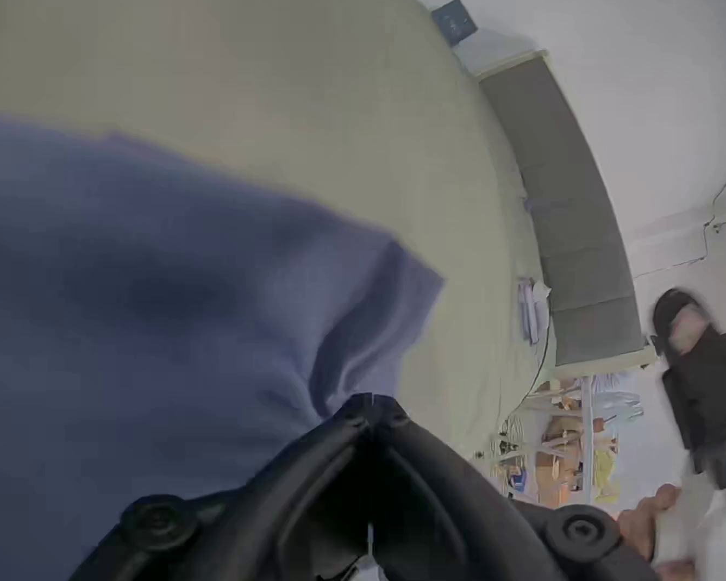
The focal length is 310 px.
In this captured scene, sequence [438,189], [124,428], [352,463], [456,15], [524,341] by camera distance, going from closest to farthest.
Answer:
[352,463] < [124,428] < [438,189] < [524,341] < [456,15]

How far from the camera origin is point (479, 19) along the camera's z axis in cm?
77.1

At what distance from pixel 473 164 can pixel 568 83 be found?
115.3cm

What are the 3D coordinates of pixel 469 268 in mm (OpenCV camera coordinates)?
(158, -32, 440)

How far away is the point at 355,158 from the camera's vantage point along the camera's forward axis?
290mm

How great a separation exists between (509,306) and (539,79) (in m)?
0.982

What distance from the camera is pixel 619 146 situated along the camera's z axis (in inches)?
43.30

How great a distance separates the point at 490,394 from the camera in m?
0.429

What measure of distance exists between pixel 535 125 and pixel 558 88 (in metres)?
0.212

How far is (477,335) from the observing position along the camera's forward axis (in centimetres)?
42.4

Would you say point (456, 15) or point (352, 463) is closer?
point (352, 463)

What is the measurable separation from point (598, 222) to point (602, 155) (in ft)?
2.644

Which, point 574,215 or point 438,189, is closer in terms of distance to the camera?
point 438,189

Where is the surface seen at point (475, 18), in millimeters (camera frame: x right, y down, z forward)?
(397, -979, 768)

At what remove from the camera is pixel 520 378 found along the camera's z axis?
1.811ft

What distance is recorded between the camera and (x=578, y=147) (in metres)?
0.791

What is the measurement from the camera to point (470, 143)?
589 mm

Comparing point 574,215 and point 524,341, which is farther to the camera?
point 574,215

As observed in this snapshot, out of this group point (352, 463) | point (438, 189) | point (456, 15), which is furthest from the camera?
point (456, 15)

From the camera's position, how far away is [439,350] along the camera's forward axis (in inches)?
13.31

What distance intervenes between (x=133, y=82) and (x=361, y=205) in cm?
22.2

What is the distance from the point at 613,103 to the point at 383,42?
159.8 cm

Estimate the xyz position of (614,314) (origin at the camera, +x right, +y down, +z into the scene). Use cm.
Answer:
(73.5, 8.6, 70.7)
